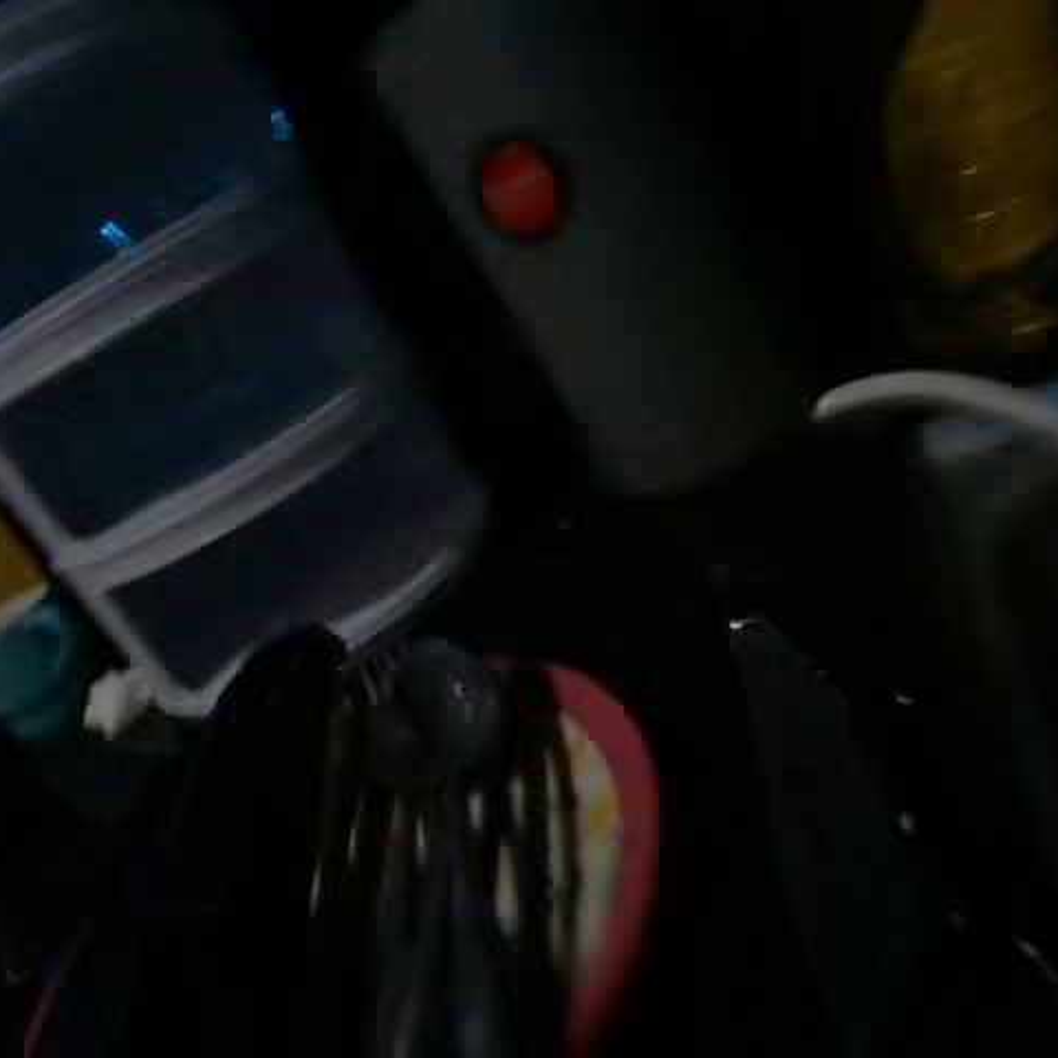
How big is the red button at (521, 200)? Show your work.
Real size ≈ 3.9 cm
Endpoints: (521, 142), (521, 236)
Apparent size = 236 - 142 = 94 px
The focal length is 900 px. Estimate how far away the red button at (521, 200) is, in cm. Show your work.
Depth = focal length × real size / apparent size = 900 × 3.9 / 94 = 37.3 cm
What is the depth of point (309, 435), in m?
0.437
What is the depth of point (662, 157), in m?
0.356
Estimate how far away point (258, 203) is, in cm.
40.4
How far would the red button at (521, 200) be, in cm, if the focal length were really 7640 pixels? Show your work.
Depth = focal length × real size / apparent size = 7640 × 3.9 / 94 = 317.0 cm
